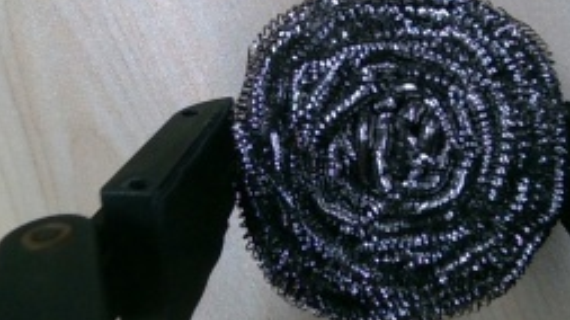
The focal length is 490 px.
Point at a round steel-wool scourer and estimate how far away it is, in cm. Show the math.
Location: (402, 138)
Endpoints: (241, 163), (567, 140)
Size in pixels = √((567 - 241)² + (163 - 140)²) = 327 px
True size ≈ 5.1 cm
Depth = focal length × true size / size in pixels = 490 × 5.1 / 327 = 7.6 cm
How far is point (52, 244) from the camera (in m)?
0.062
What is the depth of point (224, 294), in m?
0.117
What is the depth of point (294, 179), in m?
0.077
